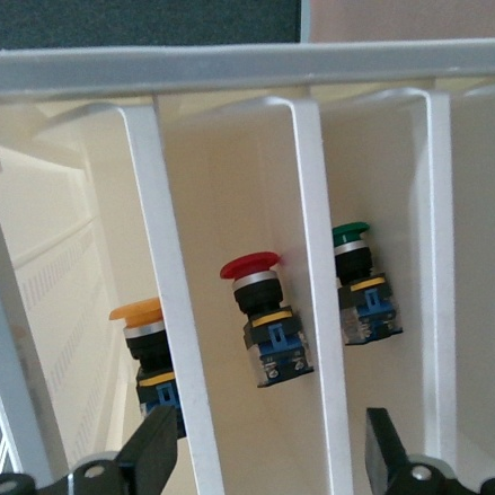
TCP approach offset of the green-capped button at (361, 295) = 11.7 cm
Hand cam up/down from the tool axis for the red-capped button at (262, 327) = up
left or right from the fingertips to the green-capped button at (361, 295) = right
the red-capped button at (262, 327) L-R distance from jaws = left by 1.0 cm
vertical TCP jog to the green-capped button at (361, 295) in wrist frame = up by 3.9 cm
